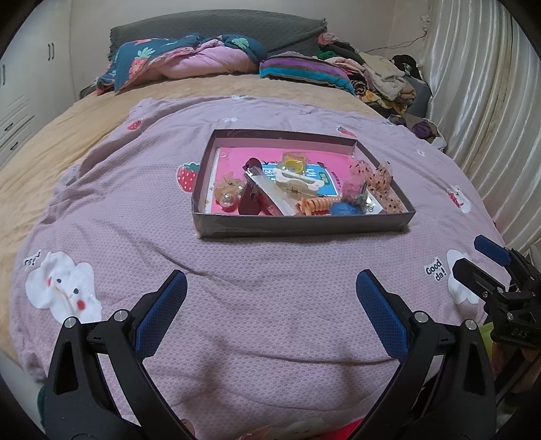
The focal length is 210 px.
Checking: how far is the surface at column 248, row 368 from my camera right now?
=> 14.1 centimeters
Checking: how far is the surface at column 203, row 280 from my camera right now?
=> 19.6 centimeters
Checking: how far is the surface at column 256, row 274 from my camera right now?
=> 20.9 centimeters
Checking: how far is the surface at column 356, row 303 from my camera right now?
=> 19.5 centimeters
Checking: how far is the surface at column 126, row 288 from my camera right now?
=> 17.1 centimeters
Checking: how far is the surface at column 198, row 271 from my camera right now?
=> 20.0 centimeters
